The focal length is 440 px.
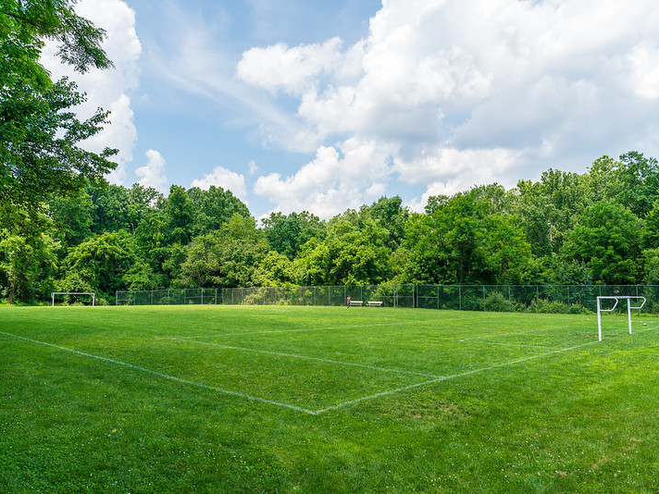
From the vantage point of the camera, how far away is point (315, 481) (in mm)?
3608

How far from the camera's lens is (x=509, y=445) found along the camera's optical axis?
4.46m

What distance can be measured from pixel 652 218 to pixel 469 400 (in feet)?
157

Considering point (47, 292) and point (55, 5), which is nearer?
point (55, 5)

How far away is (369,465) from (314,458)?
0.53 metres

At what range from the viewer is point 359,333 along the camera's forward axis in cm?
1592

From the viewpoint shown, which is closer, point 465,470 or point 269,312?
point 465,470

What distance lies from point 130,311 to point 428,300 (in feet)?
82.7

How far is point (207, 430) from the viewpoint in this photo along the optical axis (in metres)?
4.76

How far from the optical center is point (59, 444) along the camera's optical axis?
13.9 feet

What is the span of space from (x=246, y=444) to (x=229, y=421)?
0.81m

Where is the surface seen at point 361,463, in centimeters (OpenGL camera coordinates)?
(29, -197, -398)

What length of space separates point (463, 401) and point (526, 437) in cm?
146

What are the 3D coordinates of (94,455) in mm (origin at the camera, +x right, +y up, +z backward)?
(-2152, -1915, -4006)

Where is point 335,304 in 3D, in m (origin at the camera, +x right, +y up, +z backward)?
(0.68, -6.42, -48.28)

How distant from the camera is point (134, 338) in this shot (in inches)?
531

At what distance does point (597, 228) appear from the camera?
43439 millimetres

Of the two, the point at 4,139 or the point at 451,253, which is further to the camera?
the point at 451,253

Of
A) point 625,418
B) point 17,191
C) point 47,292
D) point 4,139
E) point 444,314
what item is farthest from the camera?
point 47,292

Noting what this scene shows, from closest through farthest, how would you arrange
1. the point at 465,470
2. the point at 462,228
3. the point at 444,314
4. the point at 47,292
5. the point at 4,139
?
the point at 465,470 < the point at 4,139 < the point at 444,314 < the point at 462,228 < the point at 47,292

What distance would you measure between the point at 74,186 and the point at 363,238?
4343cm

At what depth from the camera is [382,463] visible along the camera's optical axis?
3.99 m

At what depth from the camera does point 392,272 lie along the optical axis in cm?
5787
